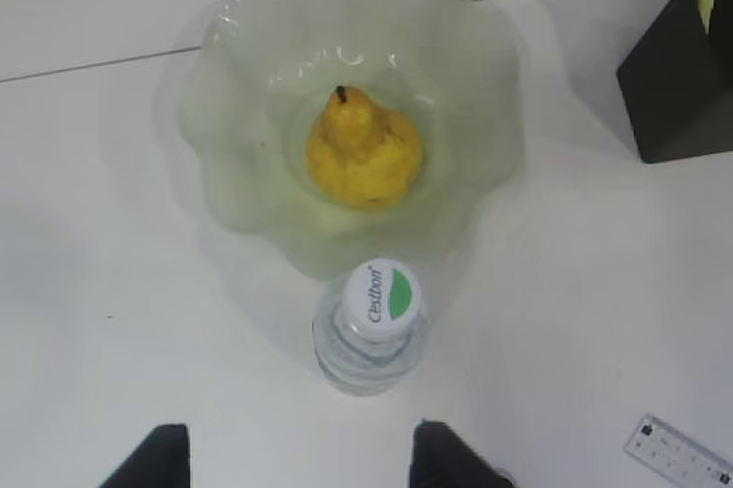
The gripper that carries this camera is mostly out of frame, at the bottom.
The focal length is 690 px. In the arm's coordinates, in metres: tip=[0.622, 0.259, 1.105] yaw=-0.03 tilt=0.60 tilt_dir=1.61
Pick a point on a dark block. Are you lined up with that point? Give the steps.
Dark block: pixel (674, 80)
Spot straight below the gripper: (318, 461)
Error right in the picture: about 0.214 m
Error up in the picture: about 0.223 m
Picture right, in the arm's axes = (cos(yaw), sin(yaw)) = (cos(-0.03), sin(-0.03)) = (1.000, -0.030)
Picture up, in the arm's axes = (-sin(yaw), cos(yaw)) = (0.030, 1.000)
Move = error right * picture right + error up * picture up = 0.214 * (1.000, -0.030) + 0.223 * (0.030, 1.000) = (0.221, 0.217) m
Target = tip + move = (0.622, 0.259) + (0.221, 0.217) = (0.843, 0.476) m
Length of the move = sqrt(0.221^2 + 0.217^2) = 0.310 m
Lined up (within 0.02 m)? 0.310 >= 0.02, so no
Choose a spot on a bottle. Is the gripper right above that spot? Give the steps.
Bottle: pixel (371, 325)
Spot straight below the gripper: (318, 461)
Error right in the picture: about 0.023 m
Error up in the picture: about 0.055 m
Picture right, in the arm's axes = (cos(yaw), sin(yaw)) = (cos(-0.03), sin(-0.03)) = (1.000, -0.030)
Picture up, in the arm's axes = (-sin(yaw), cos(yaw)) = (0.030, 1.000)
Move = error right * picture right + error up * picture up = 0.023 * (1.000, -0.030) + 0.055 * (0.030, 1.000) = (0.025, 0.054) m
Target = tip + move = (0.622, 0.259) + (0.025, 0.054) = (0.647, 0.313) m
Length of the move = sqrt(0.025^2 + 0.054^2) = 0.060 m
Lined up (within 0.02 m)? 0.060 >= 0.02, so no
